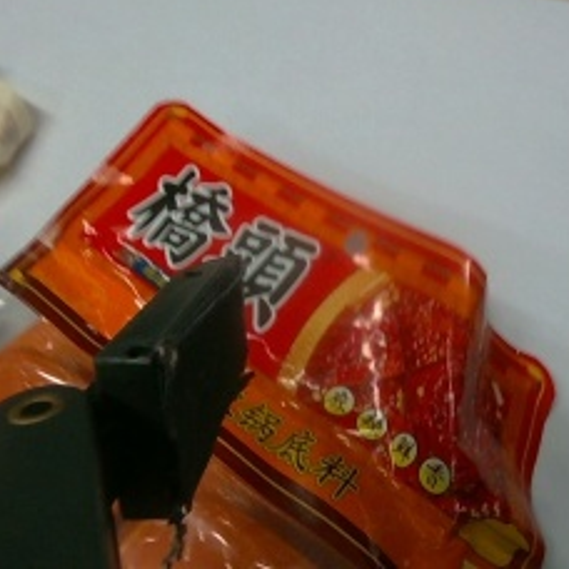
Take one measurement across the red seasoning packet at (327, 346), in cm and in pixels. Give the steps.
Actual size ≈ 17.9 cm
Edge pixels: (109, 161), (538, 526)
Size in the image = sqrt((538 - 109)^2 + (526 - 161)^2) = 563 px
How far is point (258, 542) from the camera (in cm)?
13.2
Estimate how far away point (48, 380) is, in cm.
15.1
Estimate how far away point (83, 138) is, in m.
0.247
